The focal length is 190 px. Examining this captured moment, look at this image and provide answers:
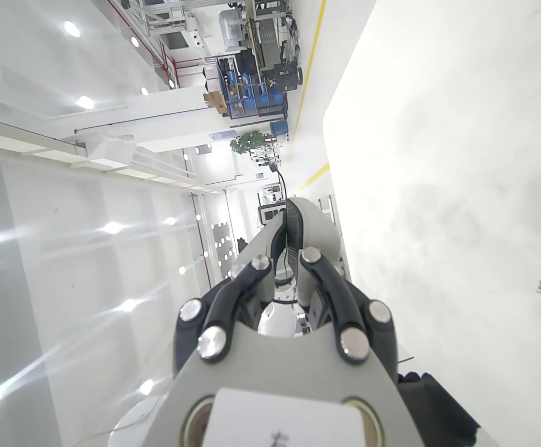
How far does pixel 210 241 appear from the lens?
6.54 meters

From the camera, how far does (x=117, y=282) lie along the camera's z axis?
3791mm

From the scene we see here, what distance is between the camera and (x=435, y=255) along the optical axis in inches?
9.96

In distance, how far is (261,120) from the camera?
4.70 metres

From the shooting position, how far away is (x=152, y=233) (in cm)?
476.6

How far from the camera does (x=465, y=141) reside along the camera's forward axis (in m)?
0.19

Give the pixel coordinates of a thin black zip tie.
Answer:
(282, 182)

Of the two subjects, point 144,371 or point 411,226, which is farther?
point 144,371

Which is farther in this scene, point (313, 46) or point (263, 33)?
point (263, 33)

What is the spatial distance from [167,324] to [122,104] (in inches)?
202.57

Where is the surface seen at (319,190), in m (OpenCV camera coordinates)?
(0.607, -0.339, 3.490)

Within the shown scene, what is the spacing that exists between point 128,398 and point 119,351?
82.4 cm

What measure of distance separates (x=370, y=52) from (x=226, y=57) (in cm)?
471.5

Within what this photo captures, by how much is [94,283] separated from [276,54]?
529.2cm

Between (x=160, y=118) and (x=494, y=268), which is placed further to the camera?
(x=160, y=118)

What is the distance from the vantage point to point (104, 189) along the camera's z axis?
4.08 metres

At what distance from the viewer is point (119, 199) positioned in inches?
169.79

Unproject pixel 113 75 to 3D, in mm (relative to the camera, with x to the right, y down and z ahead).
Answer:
(-3940, -3025, 4270)
